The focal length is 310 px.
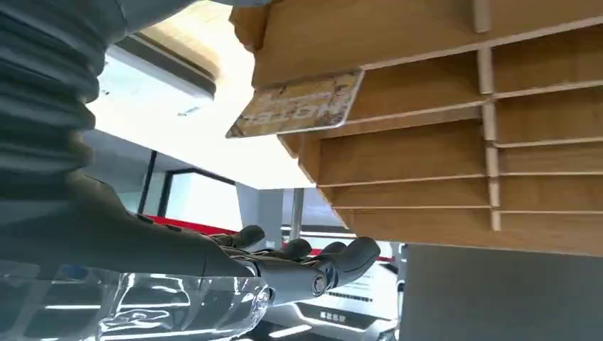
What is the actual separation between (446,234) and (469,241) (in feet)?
0.05

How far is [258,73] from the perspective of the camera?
0.504 feet

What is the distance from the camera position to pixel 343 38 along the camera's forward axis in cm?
13.4

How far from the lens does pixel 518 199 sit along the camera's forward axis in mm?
167

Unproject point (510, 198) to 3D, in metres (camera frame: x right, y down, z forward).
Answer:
(0.115, 0.014, 0.168)

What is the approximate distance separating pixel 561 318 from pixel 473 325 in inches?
2.48

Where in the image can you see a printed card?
(299, 106)

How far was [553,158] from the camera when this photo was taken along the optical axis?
0.14 meters

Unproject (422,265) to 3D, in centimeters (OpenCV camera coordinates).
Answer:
(11.7, 9.0, 29.7)

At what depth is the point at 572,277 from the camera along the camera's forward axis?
0.25m

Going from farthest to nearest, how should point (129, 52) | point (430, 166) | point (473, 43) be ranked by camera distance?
1. point (129, 52)
2. point (430, 166)
3. point (473, 43)

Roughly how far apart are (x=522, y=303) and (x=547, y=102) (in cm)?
20.1

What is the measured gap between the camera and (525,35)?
9.9 cm

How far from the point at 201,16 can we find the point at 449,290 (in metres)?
0.31

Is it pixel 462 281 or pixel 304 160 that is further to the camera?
pixel 462 281

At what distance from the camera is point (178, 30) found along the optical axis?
0.24m

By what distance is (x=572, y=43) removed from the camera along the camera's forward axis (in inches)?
4.42

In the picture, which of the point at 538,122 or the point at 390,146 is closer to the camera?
the point at 538,122
